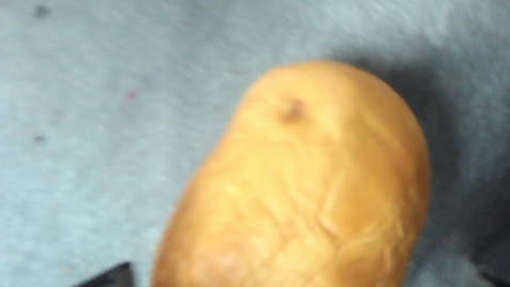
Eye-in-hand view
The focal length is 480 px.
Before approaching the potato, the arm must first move zero centimetres to the left and three centimetres up.
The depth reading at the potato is ten centimetres.
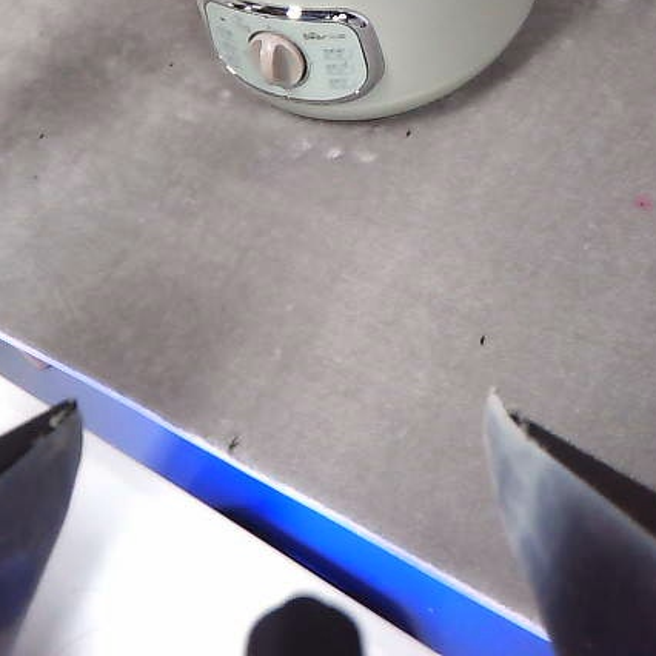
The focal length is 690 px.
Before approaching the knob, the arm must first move one centimetre to the left and four centimetres up.
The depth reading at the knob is forty-three centimetres.
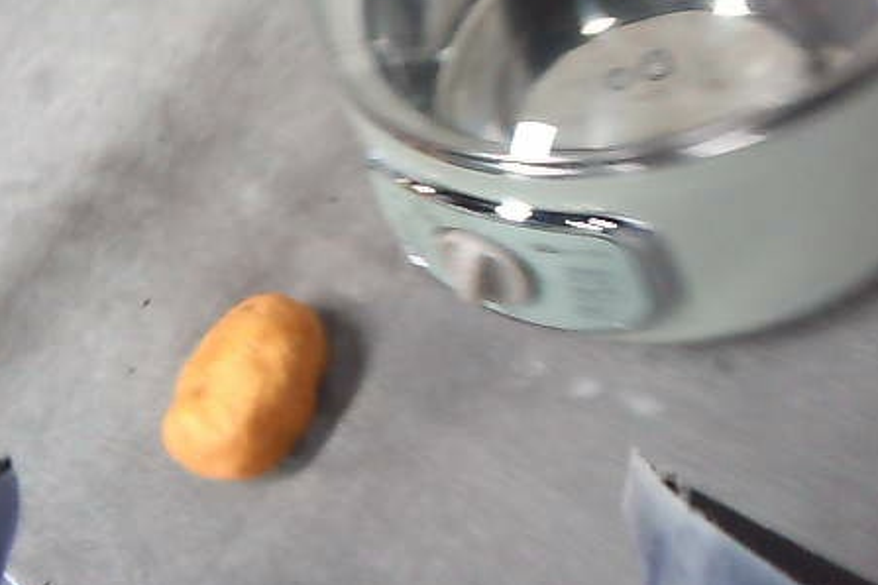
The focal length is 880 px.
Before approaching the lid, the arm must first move thirteen centimetres to the right and six centimetres up.
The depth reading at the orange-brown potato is thirty-eight centimetres.
